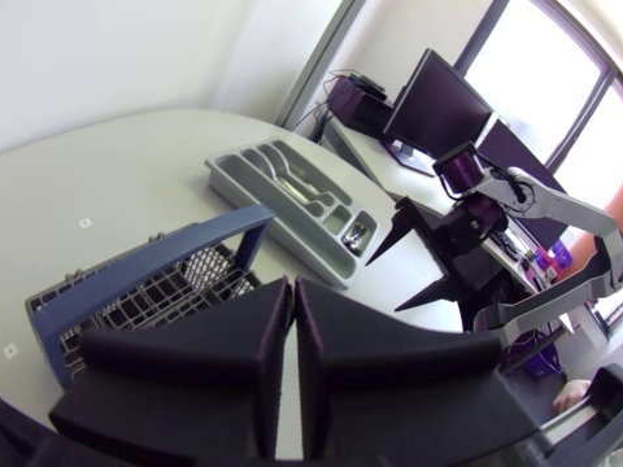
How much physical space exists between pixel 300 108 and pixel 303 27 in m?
0.42

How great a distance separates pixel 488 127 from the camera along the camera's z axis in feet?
4.67

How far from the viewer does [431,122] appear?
1258 mm

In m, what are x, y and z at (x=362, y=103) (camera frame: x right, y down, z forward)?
(0.249, -0.606, 1.272)

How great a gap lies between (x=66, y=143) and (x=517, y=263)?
75.84 inches

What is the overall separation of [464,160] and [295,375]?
37.3 cm

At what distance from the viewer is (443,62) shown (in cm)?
103.6

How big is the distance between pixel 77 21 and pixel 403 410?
2.154 ft

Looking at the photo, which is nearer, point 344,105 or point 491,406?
point 491,406

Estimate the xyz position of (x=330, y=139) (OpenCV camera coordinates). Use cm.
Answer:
(10.0, -47.7, 144.4)

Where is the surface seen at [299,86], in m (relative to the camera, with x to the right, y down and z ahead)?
(-0.036, -0.491, 0.897)

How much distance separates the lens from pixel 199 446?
0.095 ft

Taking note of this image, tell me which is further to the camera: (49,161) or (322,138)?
(322,138)

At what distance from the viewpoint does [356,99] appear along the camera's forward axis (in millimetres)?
1269

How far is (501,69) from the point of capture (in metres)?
1.65

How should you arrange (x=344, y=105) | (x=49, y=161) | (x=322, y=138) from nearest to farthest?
(x=49, y=161)
(x=344, y=105)
(x=322, y=138)

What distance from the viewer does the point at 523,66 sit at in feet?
5.10

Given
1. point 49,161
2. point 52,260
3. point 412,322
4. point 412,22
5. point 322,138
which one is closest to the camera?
point 52,260

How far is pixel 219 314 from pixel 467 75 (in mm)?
2431

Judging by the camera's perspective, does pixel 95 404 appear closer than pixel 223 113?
Yes

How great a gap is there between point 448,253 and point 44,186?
0.63 meters

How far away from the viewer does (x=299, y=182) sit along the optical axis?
700 mm

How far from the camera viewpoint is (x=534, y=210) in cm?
35.1
